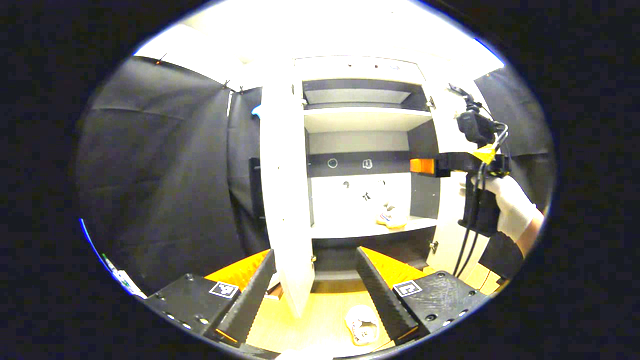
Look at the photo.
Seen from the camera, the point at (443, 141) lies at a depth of 383 mm.
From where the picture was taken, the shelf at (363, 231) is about 450 mm away.
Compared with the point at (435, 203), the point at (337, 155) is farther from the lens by 231 mm.
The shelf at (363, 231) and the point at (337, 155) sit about 395 mm from each other.
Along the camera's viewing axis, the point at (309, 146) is 679 mm out.
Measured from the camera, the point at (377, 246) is 649 mm away.
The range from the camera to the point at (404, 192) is 683 mm.
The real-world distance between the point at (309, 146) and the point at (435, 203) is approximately 577 mm.
